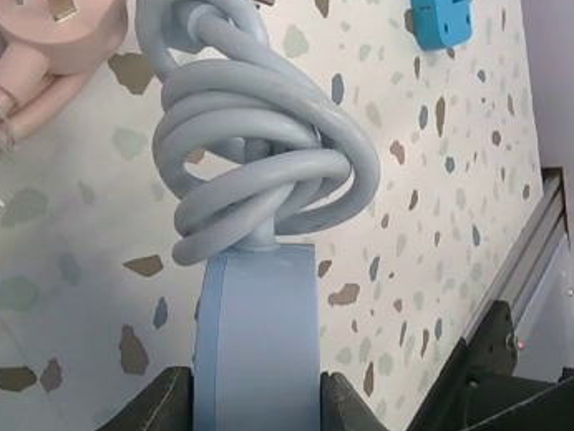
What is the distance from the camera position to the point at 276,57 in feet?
0.496

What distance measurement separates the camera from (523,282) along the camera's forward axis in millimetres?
578

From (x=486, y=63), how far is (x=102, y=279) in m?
0.377

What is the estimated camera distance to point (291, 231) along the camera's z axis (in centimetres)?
17.2

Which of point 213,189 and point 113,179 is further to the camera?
point 113,179

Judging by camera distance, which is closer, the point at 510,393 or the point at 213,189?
the point at 213,189

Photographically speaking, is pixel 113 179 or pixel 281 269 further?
pixel 113 179

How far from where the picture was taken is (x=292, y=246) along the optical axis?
0.527ft

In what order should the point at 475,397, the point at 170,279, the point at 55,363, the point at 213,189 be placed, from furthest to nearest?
the point at 475,397 > the point at 170,279 > the point at 55,363 > the point at 213,189

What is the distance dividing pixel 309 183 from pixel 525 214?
480 mm

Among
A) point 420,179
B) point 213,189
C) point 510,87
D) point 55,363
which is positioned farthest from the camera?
point 510,87

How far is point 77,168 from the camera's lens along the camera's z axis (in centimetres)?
21.5

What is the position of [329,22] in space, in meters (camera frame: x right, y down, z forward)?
(0.021, -0.095, 0.330)

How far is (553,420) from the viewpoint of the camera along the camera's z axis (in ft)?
0.487

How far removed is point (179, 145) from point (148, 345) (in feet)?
0.363

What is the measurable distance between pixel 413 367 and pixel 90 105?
28.2 centimetres

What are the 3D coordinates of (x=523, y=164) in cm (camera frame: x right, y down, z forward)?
(21.1, -4.5, 58.1)

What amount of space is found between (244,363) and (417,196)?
29.6 cm

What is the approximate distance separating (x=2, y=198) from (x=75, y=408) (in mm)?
74

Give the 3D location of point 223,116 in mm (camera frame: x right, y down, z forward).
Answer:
(-15, -22, 150)

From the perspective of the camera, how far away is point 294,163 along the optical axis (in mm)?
149

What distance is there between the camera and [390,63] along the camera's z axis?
382 millimetres

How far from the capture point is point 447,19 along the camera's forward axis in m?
0.404
